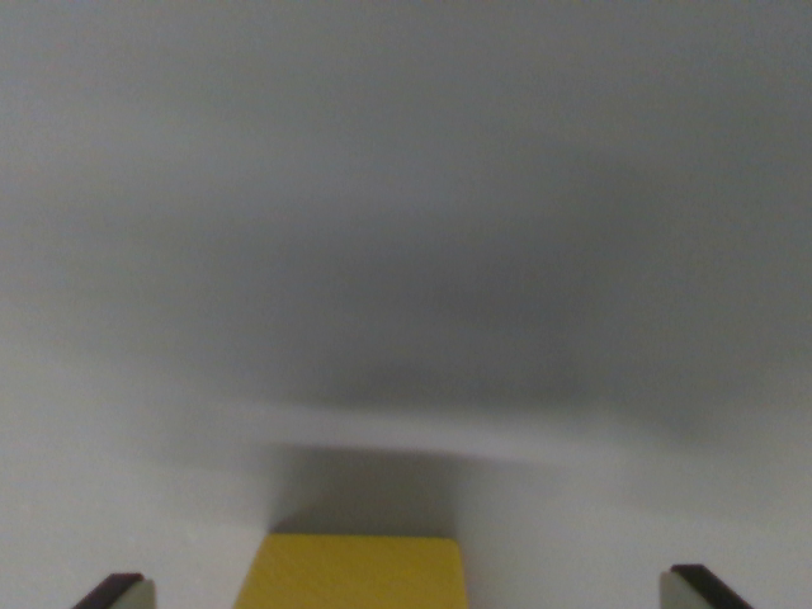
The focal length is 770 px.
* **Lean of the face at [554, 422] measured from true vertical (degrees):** 90
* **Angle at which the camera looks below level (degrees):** 85
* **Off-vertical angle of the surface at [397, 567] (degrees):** 0
